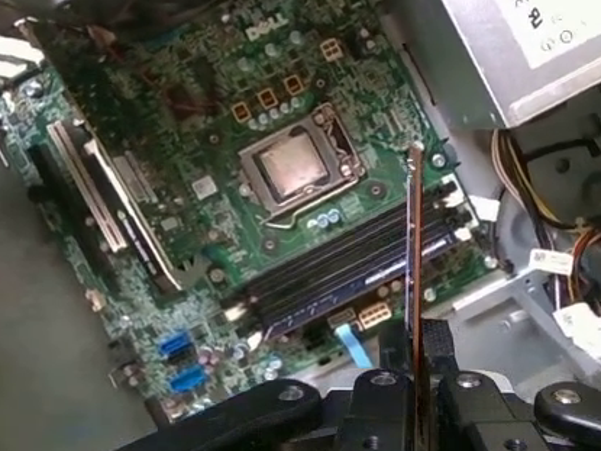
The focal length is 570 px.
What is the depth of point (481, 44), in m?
0.21
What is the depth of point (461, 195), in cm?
34.8
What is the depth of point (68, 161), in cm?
34.6
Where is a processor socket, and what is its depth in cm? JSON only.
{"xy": [306, 163], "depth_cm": 35.5}
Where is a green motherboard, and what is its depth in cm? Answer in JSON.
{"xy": [255, 129], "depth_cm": 35.8}
